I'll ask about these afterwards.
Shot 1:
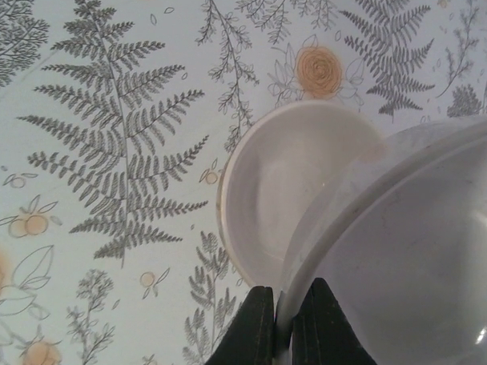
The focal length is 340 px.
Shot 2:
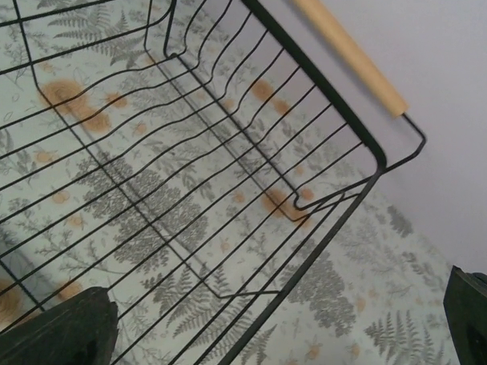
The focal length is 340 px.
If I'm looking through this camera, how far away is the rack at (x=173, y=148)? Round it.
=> 43 cm
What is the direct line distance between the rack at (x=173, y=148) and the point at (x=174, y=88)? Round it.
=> 9 cm
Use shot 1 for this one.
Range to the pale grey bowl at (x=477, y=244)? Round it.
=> 13 cm
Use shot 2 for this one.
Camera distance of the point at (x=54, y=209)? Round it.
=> 36 cm
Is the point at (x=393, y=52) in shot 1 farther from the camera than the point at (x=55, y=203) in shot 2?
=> No
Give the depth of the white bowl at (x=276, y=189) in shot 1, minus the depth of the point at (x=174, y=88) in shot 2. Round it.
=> -23 cm
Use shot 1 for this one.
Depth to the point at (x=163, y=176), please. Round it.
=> 22 cm
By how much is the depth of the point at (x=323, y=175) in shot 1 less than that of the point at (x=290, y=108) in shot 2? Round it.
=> 27 cm
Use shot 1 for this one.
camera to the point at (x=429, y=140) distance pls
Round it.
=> 7 cm
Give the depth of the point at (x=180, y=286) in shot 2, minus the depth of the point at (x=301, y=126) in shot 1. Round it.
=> 14 cm
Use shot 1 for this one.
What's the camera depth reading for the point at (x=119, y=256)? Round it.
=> 21 cm
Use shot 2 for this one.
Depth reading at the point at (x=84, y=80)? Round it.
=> 42 cm
